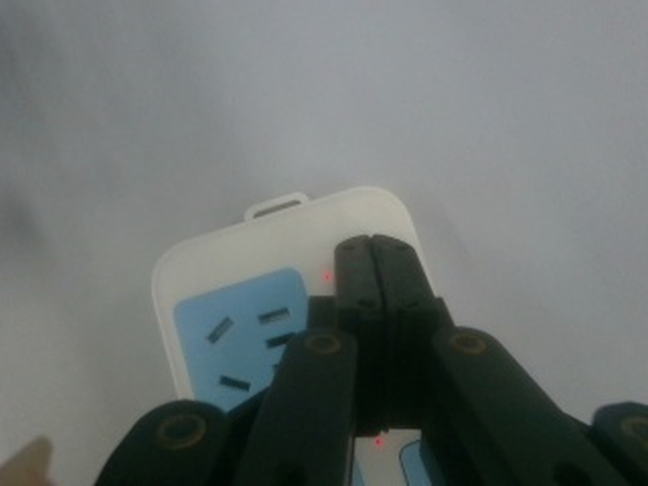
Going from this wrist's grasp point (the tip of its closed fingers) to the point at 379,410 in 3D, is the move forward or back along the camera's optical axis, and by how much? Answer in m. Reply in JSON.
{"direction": "back", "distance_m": 0.030}

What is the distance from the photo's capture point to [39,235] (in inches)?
5.77

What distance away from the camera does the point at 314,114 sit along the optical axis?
144 mm

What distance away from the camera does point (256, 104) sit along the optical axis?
14.6cm

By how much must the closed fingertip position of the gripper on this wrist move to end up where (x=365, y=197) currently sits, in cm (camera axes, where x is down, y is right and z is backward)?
(-2.0, 0.0, -0.1)

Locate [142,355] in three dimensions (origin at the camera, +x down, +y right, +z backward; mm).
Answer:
(36, -58, -141)

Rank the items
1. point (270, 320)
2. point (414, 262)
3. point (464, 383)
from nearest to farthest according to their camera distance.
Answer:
point (464, 383) → point (414, 262) → point (270, 320)

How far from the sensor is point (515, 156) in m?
0.139

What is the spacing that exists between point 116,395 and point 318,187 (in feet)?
0.305

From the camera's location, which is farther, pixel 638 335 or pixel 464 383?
pixel 638 335

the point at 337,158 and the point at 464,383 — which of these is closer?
the point at 464,383

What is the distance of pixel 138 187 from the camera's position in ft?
0.480

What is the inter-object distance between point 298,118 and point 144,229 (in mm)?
62

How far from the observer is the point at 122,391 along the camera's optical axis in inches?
5.52

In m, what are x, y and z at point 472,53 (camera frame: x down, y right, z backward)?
(-0.062, 0.049, -0.142)

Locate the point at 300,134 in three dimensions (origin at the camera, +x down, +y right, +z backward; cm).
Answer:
(-3.5, -0.8, -14.4)

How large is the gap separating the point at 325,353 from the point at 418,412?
2.5cm

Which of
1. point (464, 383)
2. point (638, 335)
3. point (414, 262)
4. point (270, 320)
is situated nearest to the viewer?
point (464, 383)

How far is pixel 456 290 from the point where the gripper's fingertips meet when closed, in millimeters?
40

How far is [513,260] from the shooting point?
13.7cm

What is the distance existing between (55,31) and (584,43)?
17.9 cm

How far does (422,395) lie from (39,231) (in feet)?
0.443

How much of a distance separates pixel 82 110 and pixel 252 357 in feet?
0.348

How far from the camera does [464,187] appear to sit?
0.457 ft

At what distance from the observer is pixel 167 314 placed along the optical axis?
0.112 meters

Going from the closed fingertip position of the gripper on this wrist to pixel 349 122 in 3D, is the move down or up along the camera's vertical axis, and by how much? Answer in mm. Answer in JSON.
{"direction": "up", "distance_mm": 48}
